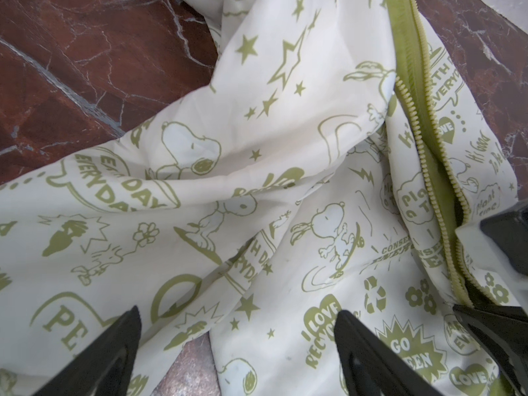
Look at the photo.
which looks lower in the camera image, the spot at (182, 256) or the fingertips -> the fingertips
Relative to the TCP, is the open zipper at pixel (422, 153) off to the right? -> yes
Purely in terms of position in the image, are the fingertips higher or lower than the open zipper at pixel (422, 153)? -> lower
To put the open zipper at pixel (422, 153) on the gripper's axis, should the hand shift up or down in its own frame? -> up
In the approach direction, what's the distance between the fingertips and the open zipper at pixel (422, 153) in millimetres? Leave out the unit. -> 106
